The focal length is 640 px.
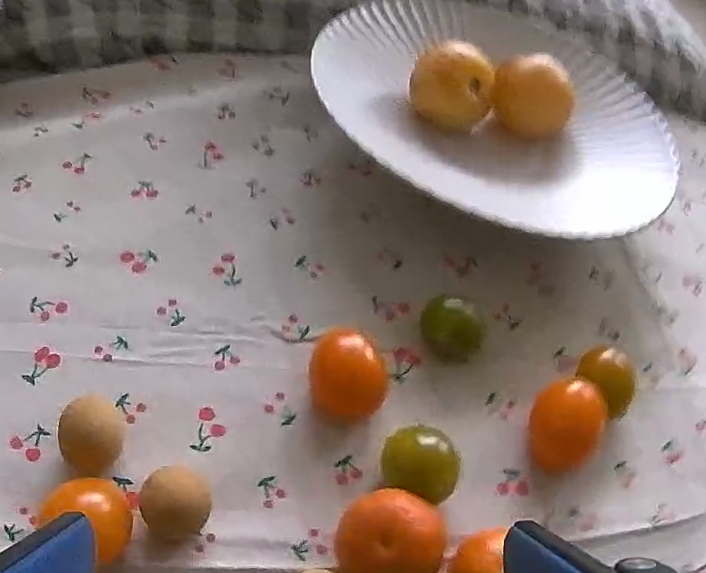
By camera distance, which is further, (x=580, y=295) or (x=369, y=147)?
(x=580, y=295)

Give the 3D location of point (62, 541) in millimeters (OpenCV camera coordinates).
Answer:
(-58, 50, 111)

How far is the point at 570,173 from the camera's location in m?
0.346

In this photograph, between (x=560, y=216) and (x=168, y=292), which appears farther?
(x=560, y=216)

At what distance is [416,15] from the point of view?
386 millimetres

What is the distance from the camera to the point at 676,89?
440 mm

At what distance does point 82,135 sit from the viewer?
12.66 inches

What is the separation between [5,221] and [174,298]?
0.336 ft

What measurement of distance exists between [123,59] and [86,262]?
6.43 inches

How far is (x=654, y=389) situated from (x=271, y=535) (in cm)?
19.4

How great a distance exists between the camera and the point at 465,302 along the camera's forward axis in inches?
10.54

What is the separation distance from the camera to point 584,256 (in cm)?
32.8

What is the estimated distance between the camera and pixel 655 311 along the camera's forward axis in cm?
31.3

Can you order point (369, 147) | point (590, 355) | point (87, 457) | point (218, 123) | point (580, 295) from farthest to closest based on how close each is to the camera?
point (218, 123)
point (580, 295)
point (369, 147)
point (590, 355)
point (87, 457)

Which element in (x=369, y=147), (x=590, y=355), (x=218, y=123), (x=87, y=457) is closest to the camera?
(x=87, y=457)

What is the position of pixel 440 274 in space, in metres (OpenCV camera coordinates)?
(0.041, -0.006, 0.302)

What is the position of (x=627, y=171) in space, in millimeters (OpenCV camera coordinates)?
(155, -69, 335)

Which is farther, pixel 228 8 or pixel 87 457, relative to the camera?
pixel 228 8

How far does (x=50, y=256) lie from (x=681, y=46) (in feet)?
1.551

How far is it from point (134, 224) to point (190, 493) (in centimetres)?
14.4

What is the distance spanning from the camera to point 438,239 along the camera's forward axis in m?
0.317

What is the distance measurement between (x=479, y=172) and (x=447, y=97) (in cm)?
4.4

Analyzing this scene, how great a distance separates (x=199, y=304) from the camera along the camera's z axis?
27.0 cm
